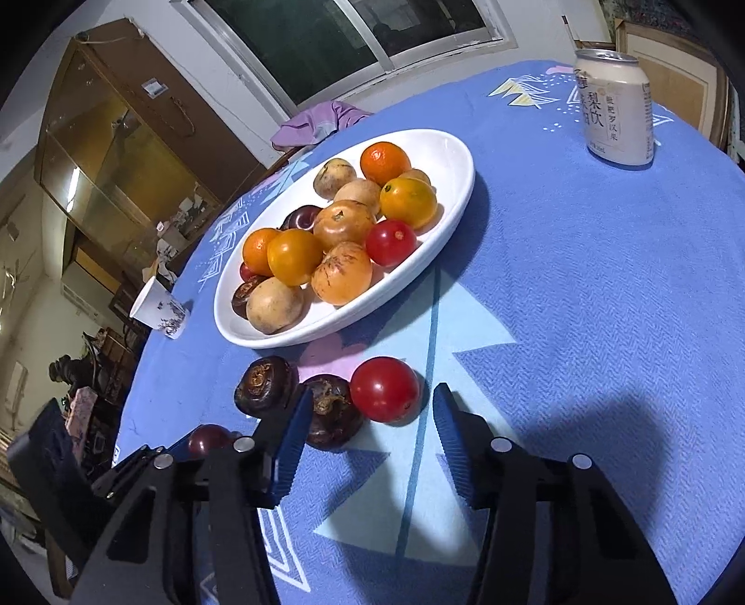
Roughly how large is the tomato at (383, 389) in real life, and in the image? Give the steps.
Physical size ≈ 3.4 cm
Endpoints: (350, 382), (422, 397)
Size in pixels = √((422 - 350)² + (397 - 382)²) = 74 px
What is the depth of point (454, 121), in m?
0.283
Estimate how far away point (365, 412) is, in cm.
12.6
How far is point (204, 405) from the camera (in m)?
0.228
